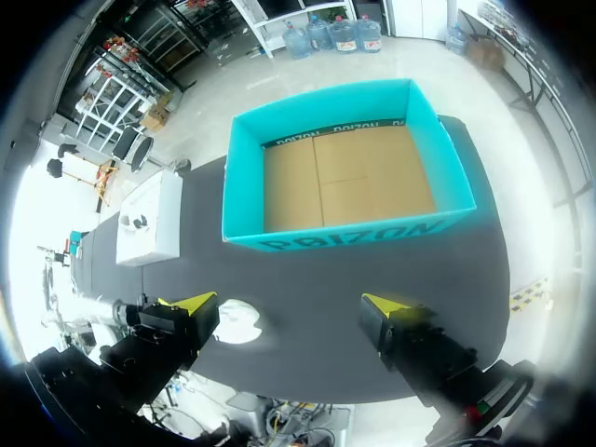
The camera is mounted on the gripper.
Query: Distance from camera: which is greater, the spot at (219, 101) or the spot at (279, 235)? Reply in plain English.
Result: Of the spot at (219, 101) and the spot at (279, 235), the more distant from the viewpoint is the spot at (219, 101).
Query: distance between the spot at (379, 209) and the spot at (374, 204)? Reply in plain English.
Result: As the crow flies, the spot at (379, 209) to the spot at (374, 204) is 1.4cm.
Query: What is the depth value of the spot at (243, 365)? Reply in plain English.
Result: Judging by eye, the spot at (243, 365) is 41.2cm from the camera.
Query: From where the camera stands, is the spot at (248, 178) or the spot at (417, 262) closer? Reply in plain English.
Result: Out of the spot at (248, 178) and the spot at (417, 262), closest to the camera is the spot at (417, 262).
Query: Report the depth value at the spot at (379, 209). Reply in plain English.
Result: The camera is separated from the spot at (379, 209) by 38.0cm.
Query: Let me check the distance from the spot at (248, 178) to the spot at (417, 262). Reply in plain English.
Result: Going straight from the spot at (248, 178) to the spot at (417, 262) covers 39.9cm.
Query: Depth reading at the spot at (374, 204)? Reply in plain English.
Result: The camera is separated from the spot at (374, 204) by 38.5cm.
